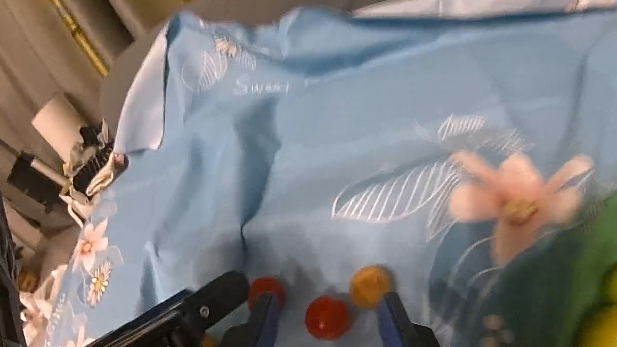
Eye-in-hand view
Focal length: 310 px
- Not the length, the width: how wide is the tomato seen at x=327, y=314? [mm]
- 27 mm
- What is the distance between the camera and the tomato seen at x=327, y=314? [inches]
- 7.1 in
